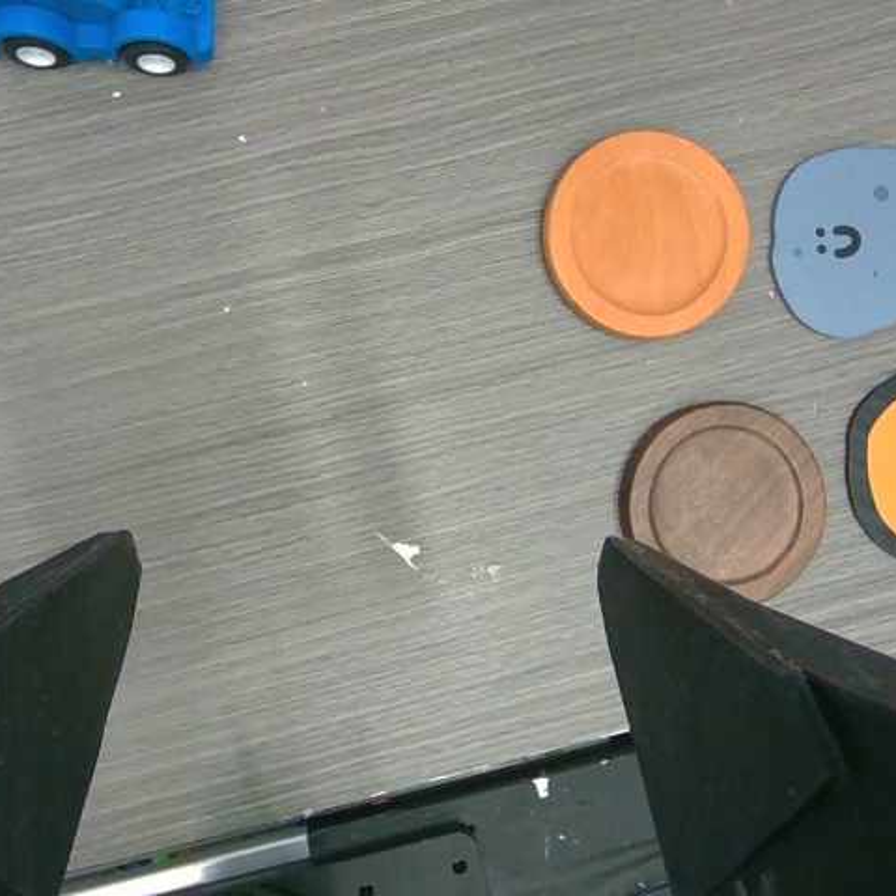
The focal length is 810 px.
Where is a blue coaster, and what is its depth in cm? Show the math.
Pixel: (861, 241)
Edge pixels: (862, 148), (862, 335)
Apparent size = 335 - 148 = 187 px
True size ≈ 8.3 cm
Distance from the camera = focal length * true size / apparent size = 810 * 8.3 / 187 = 36.0 cm
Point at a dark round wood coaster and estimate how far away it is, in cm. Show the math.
Pixel: (725, 490)
Edge pixels: (641, 446), (820, 536)
Apparent size = sqrt((820 - 641)^2 + (536 - 446)^2) = 200 px
True size ≈ 8.9 cm
Distance from the camera = focal length * true size / apparent size = 810 * 8.9 / 200 = 36.0 cm
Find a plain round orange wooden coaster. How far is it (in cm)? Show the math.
Pixel: (646, 215)
Edge pixels: (544, 235), (749, 235)
Apparent size = 749 - 544 = 205 px
True size ≈ 9.1 cm
Distance from the camera = focal length * true size / apparent size = 810 * 9.1 / 205 = 36.0 cm
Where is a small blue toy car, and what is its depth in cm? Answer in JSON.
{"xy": [140, 38], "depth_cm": 31.1}
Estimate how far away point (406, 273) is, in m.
0.34
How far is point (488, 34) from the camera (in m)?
0.35
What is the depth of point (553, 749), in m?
0.35
